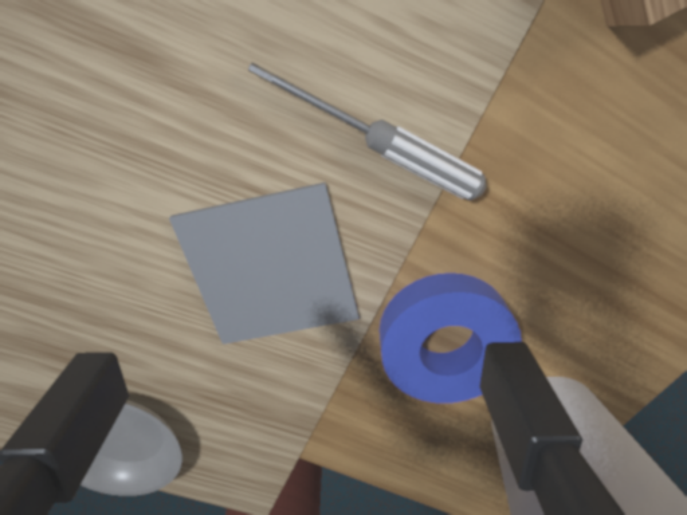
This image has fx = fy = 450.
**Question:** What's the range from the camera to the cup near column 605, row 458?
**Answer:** ~0.204 m

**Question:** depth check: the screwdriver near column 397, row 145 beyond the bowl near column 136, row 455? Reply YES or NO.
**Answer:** NO

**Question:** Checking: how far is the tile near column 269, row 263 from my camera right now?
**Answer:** ~0.223 m

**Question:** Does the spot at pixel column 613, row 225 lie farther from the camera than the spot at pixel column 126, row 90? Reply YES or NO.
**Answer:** YES

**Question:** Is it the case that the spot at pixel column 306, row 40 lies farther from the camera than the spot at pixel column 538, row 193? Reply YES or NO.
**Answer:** NO

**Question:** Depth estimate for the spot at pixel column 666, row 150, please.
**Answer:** ~0.203 m

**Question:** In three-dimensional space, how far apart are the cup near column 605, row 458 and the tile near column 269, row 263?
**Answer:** ~0.178 m

